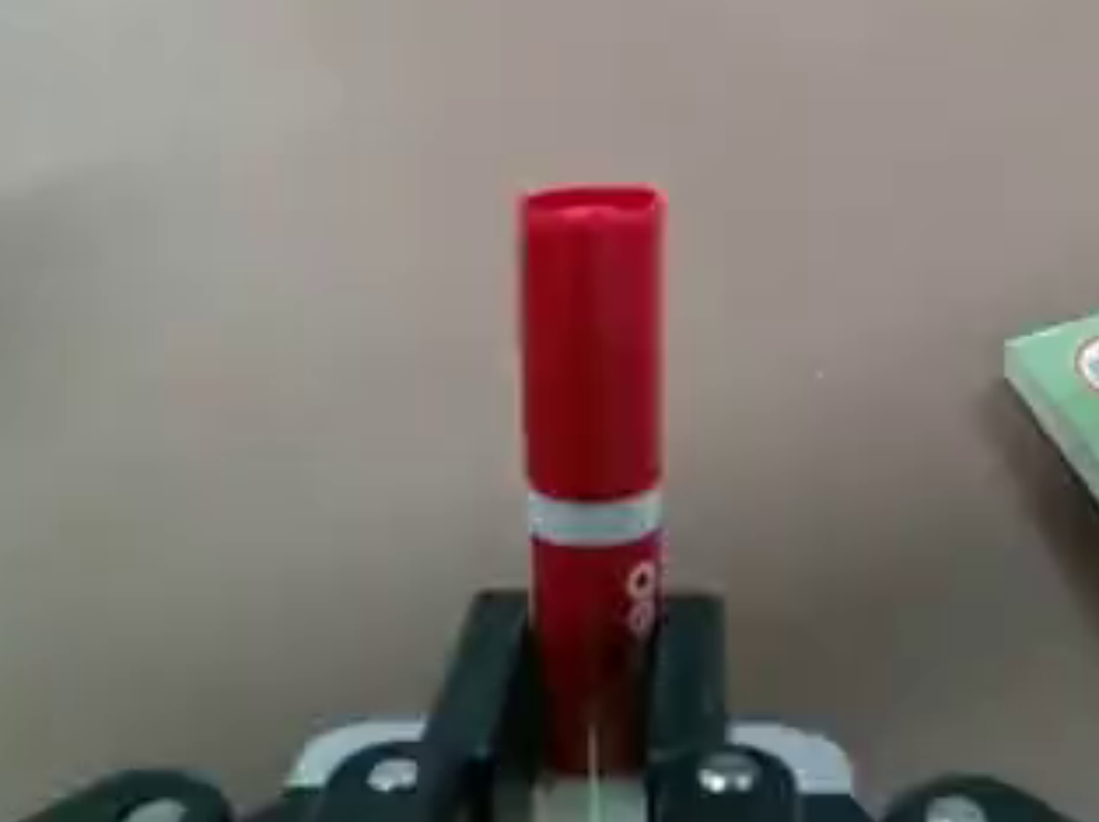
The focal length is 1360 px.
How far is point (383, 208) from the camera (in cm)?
52.3
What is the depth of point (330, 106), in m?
0.58
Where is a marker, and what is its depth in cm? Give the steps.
Position in the image: (586, 236)
Opposite edges: (530, 479), (656, 479)
Size in the image = 656 - 530 = 126 px
Real size ≈ 1.3 cm
Distance = focal length × real size / size in the image = 1360 × 1.3 / 126 = 14.0 cm
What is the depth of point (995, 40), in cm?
57.1
